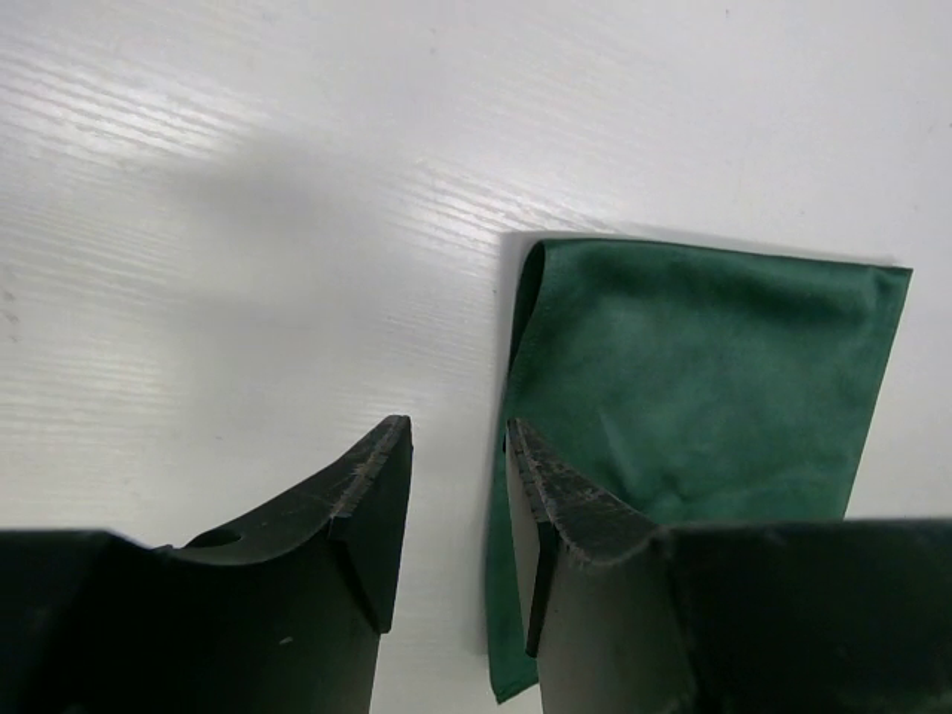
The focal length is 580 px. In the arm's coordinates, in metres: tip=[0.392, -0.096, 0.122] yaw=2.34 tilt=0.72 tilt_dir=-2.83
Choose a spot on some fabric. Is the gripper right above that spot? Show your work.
Fabric: at (705, 380)
Where the gripper would land: (371, 342)
Gap right in the image ≈ 0.184 m
Gap up in the image ≈ -0.036 m
Image right, in the arm's axes = (cos(yaw), sin(yaw)) = (cos(2.34), sin(2.34)) = (-0.696, 0.718)
Image up, in the arm's axes = (-sin(yaw), cos(yaw)) = (-0.718, -0.696)
Move = gap right * image right + gap up * image up = 0.184 * (-0.696, 0.718) + (-0.036) * (-0.718, -0.696) = (-0.102, 0.157) m
Target = tip + move = (0.392, -0.096) + (-0.102, 0.157) = (0.290, 0.061) m
Distance to move = sqrt((-0.102)^2 + 0.157^2) = 0.187 m
Lined up (within 0.02 m)? 0.187 >= 0.02, so no
